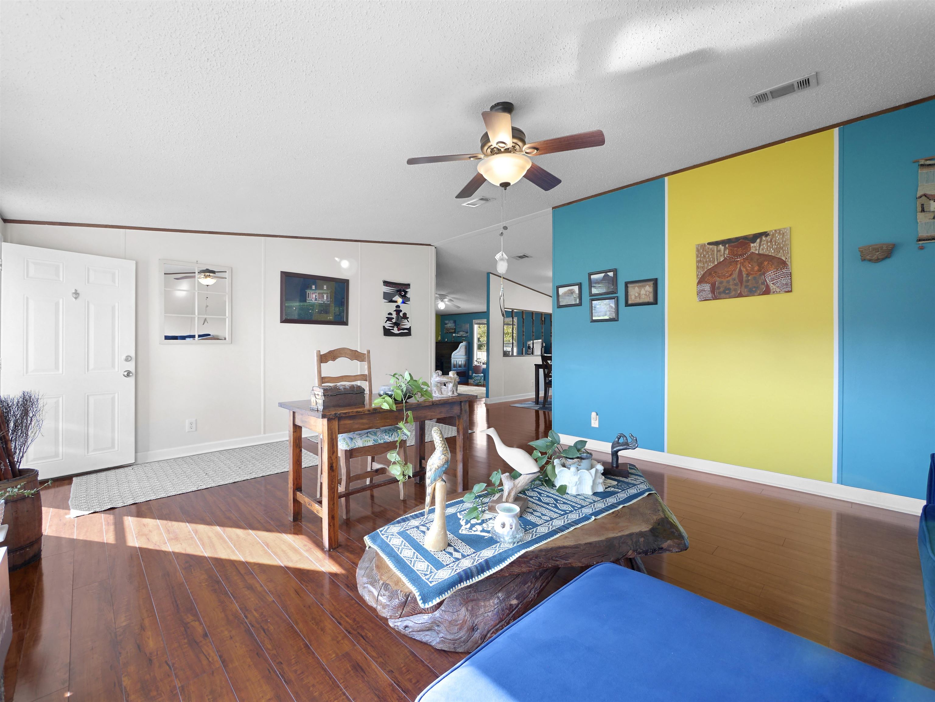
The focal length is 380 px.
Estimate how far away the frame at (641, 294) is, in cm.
382.6
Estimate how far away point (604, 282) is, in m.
4.08
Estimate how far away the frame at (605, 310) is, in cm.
410.3
